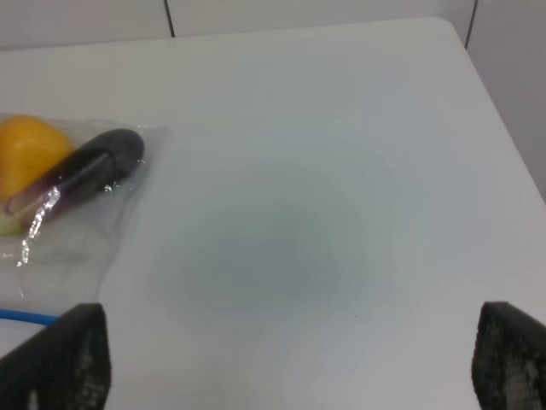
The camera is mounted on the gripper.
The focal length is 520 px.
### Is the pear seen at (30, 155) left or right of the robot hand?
The answer is left.

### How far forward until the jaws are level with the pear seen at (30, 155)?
It's 356 millimeters.

